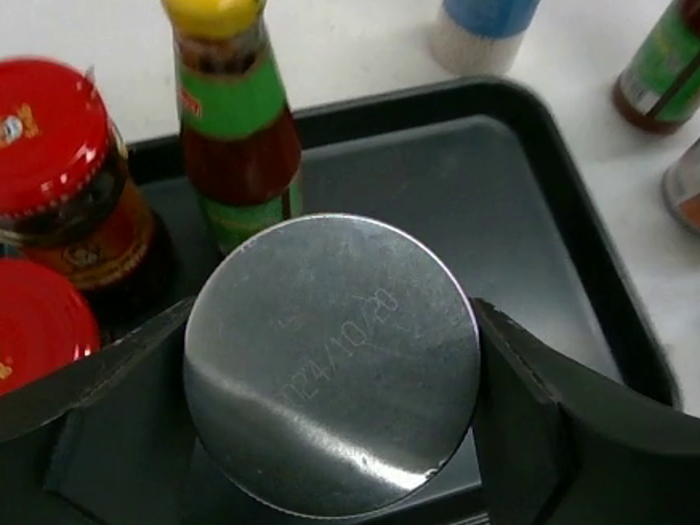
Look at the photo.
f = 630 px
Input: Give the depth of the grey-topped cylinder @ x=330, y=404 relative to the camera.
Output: 4.5 inches
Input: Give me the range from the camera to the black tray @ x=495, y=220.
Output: 14.6 inches
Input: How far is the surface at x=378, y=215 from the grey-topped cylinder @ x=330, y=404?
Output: 10.2 inches
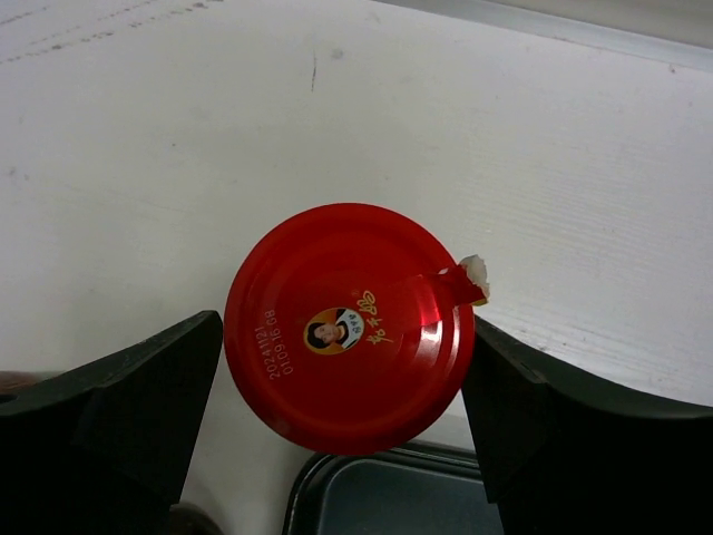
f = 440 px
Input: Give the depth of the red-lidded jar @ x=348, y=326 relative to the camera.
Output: 4.4 inches
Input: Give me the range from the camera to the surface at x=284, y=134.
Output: 10.7 inches
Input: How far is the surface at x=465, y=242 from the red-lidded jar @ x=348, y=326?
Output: 6.4 inches
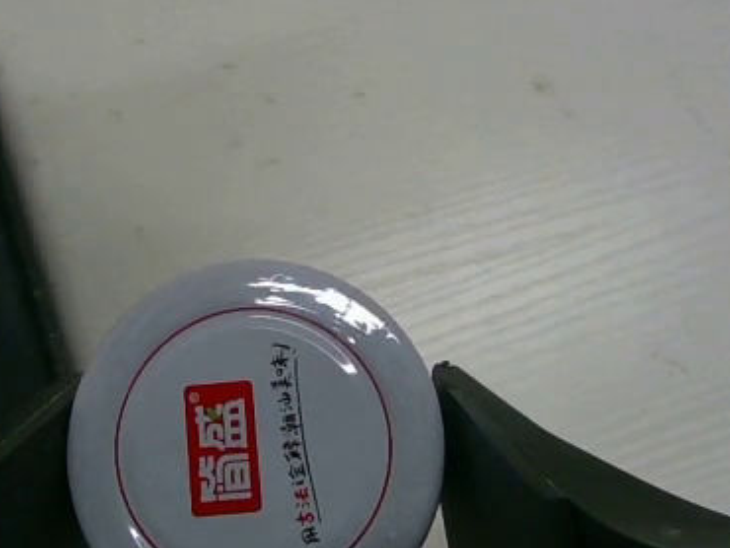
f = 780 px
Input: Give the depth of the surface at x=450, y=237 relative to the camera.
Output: 10.0 inches
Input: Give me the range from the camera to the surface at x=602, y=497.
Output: 3.4 inches
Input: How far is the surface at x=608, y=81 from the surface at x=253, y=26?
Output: 4.9 inches
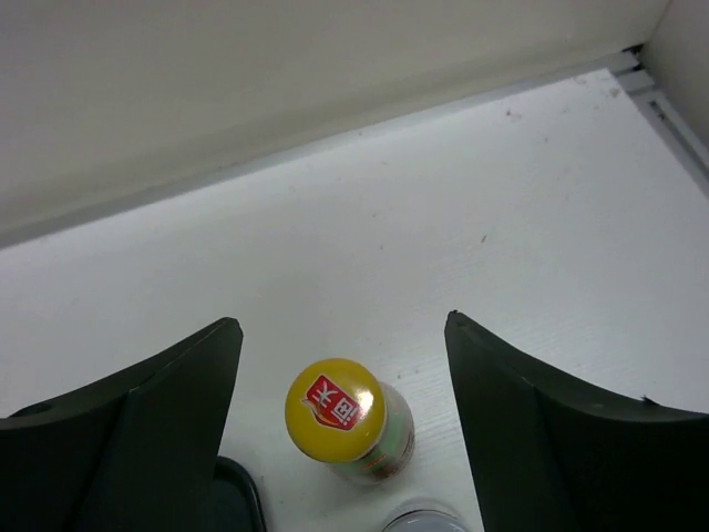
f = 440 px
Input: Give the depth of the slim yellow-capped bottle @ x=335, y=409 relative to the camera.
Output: 5.5 inches
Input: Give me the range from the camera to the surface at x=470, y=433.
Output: 4.8 inches
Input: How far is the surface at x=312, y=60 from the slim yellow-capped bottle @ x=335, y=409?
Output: 12.6 inches
